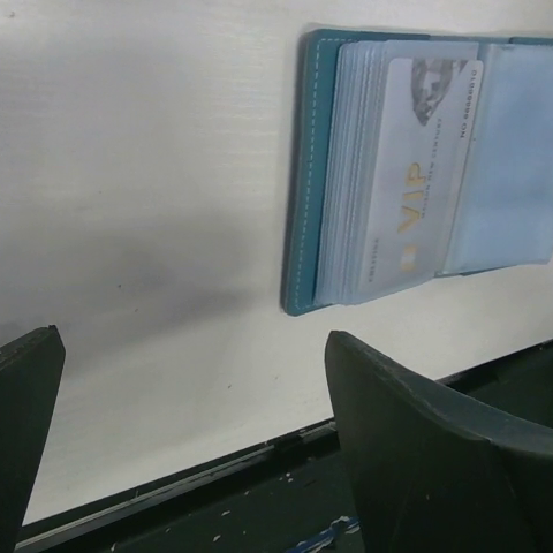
Prompt: How far do I need to slide sideways to line up with the silvery credit card @ (432, 85), in centimeters?
Response: right: 8.2 cm

Prompt: The silvery credit card @ (432, 85): still ahead of the fingertips after they advance 20 cm in the direction they face?
Response: no

